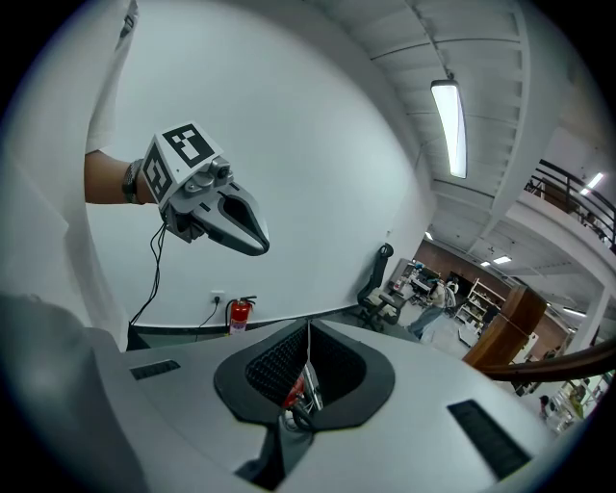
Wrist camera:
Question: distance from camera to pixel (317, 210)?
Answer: That's 1.01 metres.

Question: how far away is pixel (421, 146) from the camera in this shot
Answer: I'd estimate 1.39 metres.

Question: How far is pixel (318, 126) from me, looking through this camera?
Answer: It's 0.74 metres away.

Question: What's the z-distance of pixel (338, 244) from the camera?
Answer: Around 1.28 metres.

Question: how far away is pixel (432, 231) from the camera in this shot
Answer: Pixel (432, 231) sits about 4.80 metres away.

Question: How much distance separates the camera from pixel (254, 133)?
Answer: About 0.60 metres.

